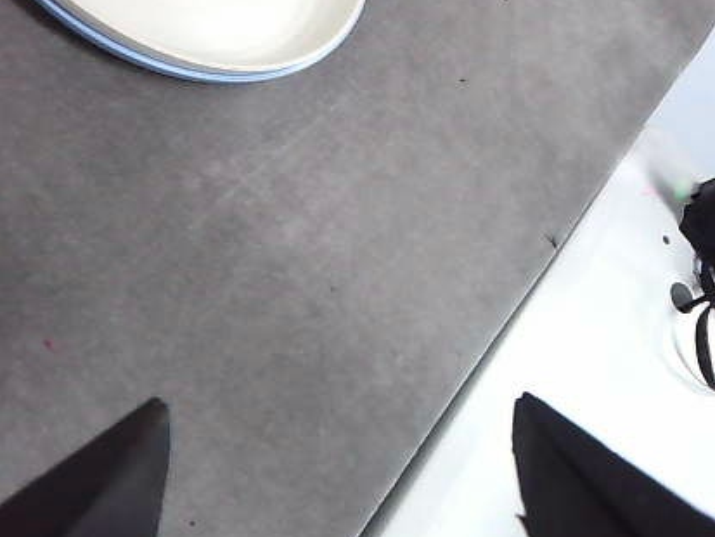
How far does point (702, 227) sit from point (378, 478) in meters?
0.31

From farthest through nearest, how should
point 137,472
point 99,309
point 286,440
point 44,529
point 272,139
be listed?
point 272,139
point 286,440
point 99,309
point 137,472
point 44,529

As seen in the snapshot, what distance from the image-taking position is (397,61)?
429mm

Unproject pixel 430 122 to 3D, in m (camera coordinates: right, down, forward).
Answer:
(0.040, -0.080, 0.428)

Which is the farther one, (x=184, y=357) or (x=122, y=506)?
(x=184, y=357)

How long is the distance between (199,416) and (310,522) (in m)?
0.06

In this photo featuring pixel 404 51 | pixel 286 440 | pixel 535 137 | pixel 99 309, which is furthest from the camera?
pixel 535 137

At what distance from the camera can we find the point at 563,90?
495mm

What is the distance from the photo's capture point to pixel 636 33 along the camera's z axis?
0.56 metres

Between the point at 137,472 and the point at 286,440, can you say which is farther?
the point at 286,440

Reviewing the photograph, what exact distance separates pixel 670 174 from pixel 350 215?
0.871 feet

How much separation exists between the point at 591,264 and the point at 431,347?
0.444 ft

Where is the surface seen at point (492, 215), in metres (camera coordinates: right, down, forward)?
(0.074, -0.029, 0.432)

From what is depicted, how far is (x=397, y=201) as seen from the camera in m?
0.40

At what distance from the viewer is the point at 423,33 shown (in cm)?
44.6

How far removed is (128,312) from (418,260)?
15.0cm

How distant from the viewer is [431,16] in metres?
0.45

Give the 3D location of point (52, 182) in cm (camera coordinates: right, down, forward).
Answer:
(-12.1, -3.4, 30.9)

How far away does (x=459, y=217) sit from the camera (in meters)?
0.42

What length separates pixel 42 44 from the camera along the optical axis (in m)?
0.32

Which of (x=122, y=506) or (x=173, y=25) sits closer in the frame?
(x=122, y=506)

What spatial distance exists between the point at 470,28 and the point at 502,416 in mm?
228

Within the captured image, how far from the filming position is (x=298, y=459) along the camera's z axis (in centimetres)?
33.3
